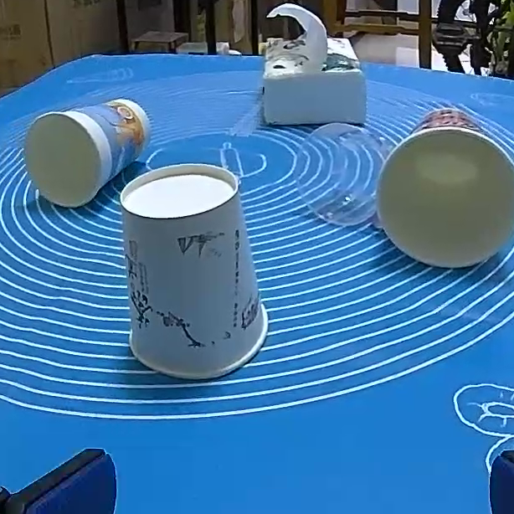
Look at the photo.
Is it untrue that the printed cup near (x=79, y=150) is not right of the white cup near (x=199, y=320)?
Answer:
no
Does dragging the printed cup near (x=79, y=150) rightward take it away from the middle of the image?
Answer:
no
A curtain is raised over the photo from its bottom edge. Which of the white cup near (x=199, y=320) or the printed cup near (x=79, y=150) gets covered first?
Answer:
the white cup
